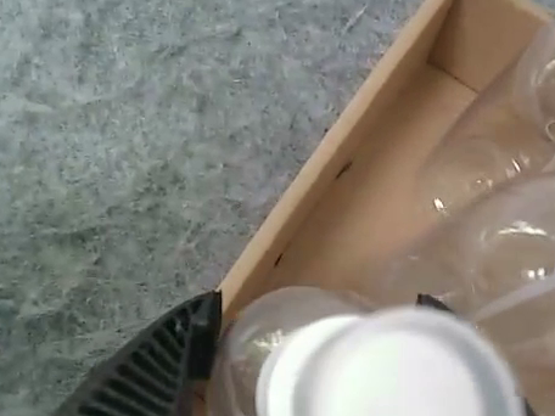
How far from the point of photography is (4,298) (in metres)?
0.210

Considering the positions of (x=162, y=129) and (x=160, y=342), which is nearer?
(x=160, y=342)

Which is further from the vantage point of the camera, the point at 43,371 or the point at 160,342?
the point at 43,371

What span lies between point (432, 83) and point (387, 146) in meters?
0.038

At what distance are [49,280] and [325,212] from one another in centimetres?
11.5

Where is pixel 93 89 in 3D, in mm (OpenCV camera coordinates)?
(-76, -49, 231)

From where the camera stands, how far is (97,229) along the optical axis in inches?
8.57

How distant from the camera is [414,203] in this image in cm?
24.3

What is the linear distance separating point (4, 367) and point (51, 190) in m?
0.069

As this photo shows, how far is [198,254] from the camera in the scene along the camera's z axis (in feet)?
0.710

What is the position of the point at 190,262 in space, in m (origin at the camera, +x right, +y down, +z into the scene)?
(-0.034, 0.021, 0.216)

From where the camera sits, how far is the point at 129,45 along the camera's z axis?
0.776 ft

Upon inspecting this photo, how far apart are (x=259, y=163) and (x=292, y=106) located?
29 mm

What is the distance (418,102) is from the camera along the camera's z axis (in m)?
0.253

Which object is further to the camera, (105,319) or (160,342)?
(105,319)

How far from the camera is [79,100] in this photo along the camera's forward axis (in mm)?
230

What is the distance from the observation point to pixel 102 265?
21.4 centimetres
